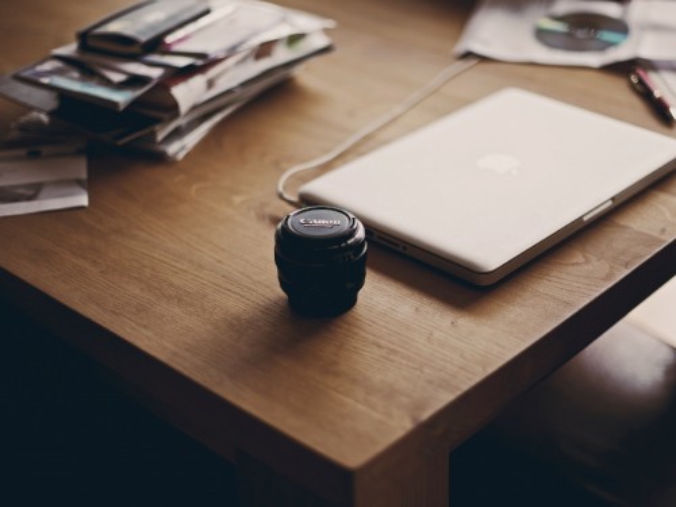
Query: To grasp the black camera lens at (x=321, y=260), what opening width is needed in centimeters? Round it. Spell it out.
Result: Eight centimetres.
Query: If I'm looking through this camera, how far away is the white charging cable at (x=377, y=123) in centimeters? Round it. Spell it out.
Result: One hundred forty-eight centimetres.
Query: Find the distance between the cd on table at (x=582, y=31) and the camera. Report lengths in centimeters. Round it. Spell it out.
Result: One hundred sixty-seven centimetres.
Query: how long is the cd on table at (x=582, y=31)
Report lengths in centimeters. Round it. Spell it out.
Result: Eleven centimetres.
